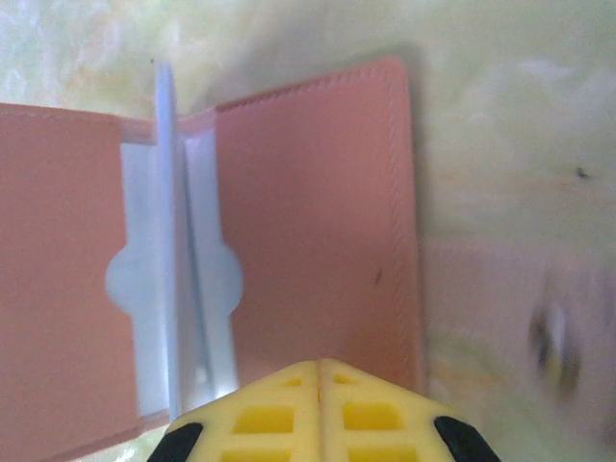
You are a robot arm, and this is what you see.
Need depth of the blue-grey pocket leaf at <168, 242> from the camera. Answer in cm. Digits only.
11.6
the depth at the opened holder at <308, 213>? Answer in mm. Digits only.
96
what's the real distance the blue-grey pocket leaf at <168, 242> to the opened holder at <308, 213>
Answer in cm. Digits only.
4.9
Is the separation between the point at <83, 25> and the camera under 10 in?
yes
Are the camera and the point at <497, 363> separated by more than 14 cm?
no
